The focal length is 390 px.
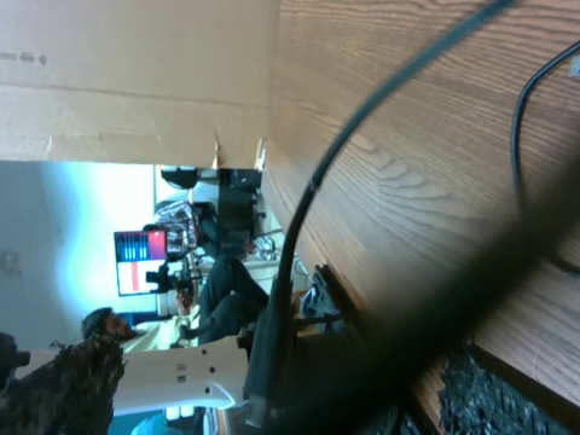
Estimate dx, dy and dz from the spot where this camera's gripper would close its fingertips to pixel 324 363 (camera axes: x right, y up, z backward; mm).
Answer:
(38, -124, -331)

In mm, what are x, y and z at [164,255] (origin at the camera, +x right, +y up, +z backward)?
(-1075, -327, -3359)

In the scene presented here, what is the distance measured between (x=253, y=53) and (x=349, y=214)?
479 mm

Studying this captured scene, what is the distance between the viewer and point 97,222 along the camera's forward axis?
3.815 meters

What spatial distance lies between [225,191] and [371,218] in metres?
3.110

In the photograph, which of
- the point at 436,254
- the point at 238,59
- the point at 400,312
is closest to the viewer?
the point at 436,254

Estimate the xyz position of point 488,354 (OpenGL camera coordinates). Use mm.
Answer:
(156, -108, -308)

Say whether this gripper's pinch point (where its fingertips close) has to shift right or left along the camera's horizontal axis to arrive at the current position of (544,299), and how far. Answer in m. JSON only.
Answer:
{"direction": "right", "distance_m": 0.172}

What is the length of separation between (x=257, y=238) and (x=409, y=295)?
3.226m

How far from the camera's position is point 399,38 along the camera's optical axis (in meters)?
0.408

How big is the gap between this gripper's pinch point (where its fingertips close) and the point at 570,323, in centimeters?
23.6

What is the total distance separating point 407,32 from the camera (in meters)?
0.395

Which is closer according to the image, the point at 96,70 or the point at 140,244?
the point at 96,70

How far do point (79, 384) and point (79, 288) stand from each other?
4529 mm

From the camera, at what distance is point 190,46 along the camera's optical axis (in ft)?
2.552

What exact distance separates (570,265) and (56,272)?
4.448 m

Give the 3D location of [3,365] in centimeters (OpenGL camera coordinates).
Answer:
(-22.2, -11.5, -29.9)

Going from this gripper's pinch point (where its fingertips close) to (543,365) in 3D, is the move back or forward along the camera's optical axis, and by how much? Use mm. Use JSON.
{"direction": "forward", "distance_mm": 170}

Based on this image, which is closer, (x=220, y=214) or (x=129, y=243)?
(x=129, y=243)

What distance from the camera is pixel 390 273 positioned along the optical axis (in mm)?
434

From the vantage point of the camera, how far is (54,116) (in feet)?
2.507

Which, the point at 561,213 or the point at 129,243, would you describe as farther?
the point at 129,243

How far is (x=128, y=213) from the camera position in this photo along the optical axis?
3.868 m

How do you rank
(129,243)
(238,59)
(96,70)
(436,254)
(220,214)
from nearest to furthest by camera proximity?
(436,254) → (96,70) → (238,59) → (129,243) → (220,214)

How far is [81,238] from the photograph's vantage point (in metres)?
3.828

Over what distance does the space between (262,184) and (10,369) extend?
0.677 meters

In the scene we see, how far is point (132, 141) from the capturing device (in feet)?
2.733
